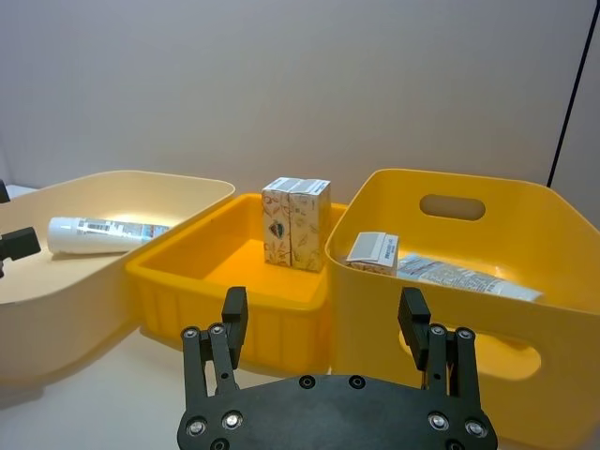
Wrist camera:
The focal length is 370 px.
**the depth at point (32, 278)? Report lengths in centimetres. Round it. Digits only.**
44

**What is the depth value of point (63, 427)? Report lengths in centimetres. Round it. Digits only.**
26

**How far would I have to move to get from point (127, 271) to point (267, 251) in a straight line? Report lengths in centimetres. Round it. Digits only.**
18

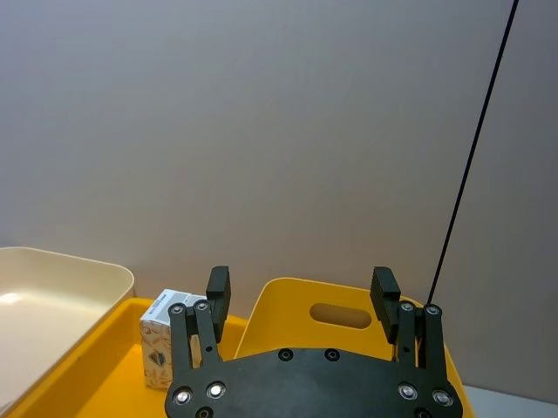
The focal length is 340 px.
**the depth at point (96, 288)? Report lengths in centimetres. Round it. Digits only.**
51

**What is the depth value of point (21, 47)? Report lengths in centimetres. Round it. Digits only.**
42

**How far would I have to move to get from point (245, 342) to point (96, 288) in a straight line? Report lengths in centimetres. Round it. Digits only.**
30

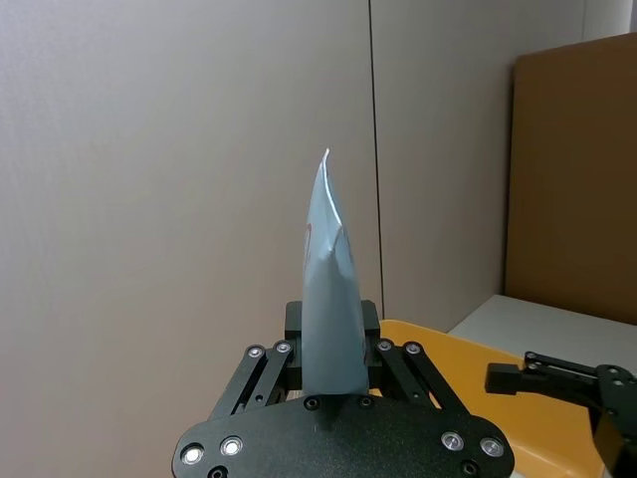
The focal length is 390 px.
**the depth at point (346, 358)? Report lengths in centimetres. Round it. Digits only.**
14

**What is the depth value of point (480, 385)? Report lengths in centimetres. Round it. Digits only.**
51

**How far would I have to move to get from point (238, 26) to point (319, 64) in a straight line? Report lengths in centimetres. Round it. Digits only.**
11

